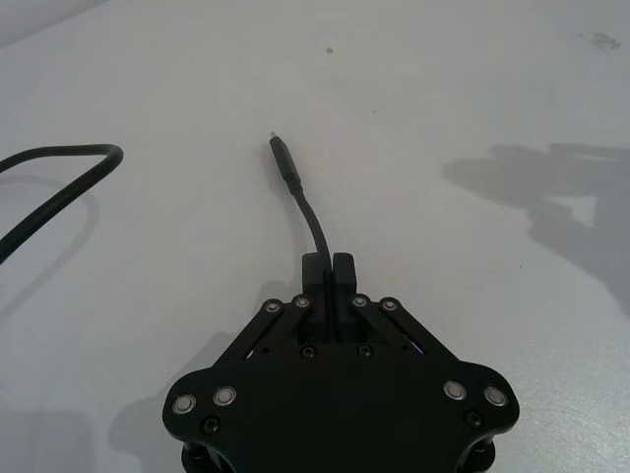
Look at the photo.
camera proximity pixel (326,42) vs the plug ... The plug
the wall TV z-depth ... Wall TV not visible
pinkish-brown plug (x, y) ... Can't see any pinkish-brown plug
